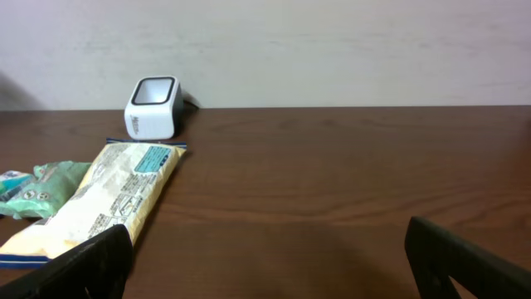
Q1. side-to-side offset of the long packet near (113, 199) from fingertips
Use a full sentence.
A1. To be in line with the long packet near (113, 199), the fingertips should slide 18.0cm left.

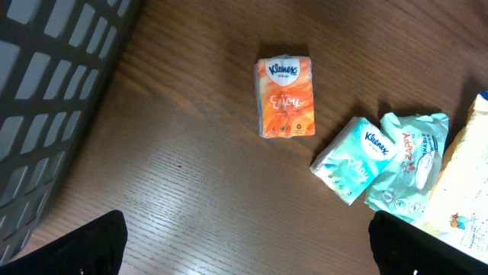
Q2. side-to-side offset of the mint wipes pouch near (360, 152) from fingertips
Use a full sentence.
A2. To be in line with the mint wipes pouch near (360, 152), the fingertips should slide 11.1cm right.

